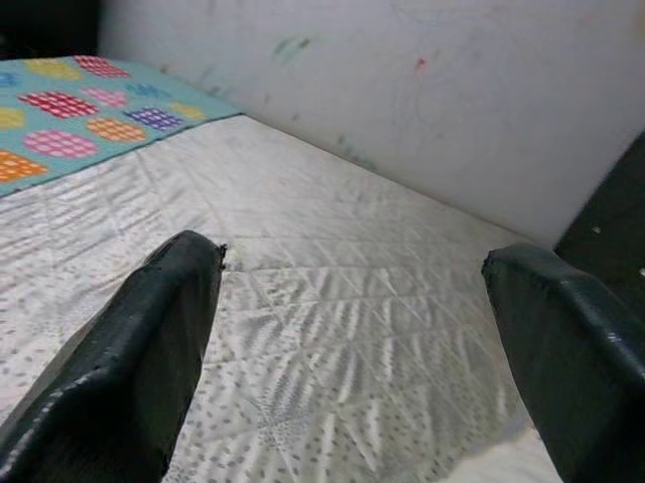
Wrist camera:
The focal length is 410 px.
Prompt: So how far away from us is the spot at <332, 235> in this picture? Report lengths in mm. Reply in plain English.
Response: Approximately 948 millimetres.

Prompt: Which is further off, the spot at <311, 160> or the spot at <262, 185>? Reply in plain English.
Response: My answer is the spot at <311, 160>.

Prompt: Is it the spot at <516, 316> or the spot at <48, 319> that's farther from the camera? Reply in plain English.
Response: The spot at <48, 319> is deeper.

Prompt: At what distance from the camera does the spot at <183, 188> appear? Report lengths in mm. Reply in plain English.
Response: Somewhere near 888 millimetres.

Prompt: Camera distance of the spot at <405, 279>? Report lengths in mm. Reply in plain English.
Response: Roughly 905 millimetres.

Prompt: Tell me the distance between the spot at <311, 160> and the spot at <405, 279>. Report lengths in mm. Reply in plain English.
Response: roughly 606 millimetres

